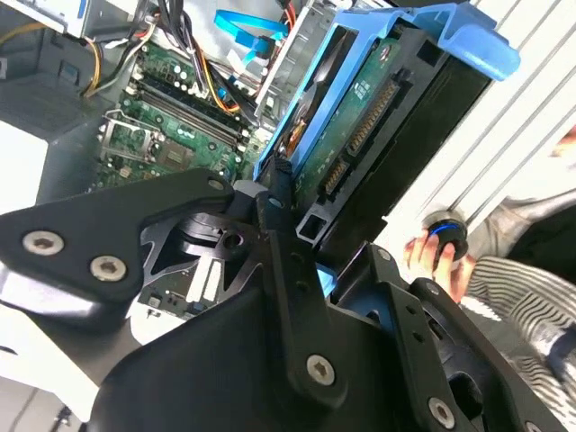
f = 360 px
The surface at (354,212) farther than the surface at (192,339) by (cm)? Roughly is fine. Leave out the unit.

6

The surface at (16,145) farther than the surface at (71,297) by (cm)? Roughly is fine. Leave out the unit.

27

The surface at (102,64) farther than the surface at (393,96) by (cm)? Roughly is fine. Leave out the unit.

33

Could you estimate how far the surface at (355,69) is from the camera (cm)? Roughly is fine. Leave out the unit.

13

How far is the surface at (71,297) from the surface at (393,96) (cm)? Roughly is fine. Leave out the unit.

10

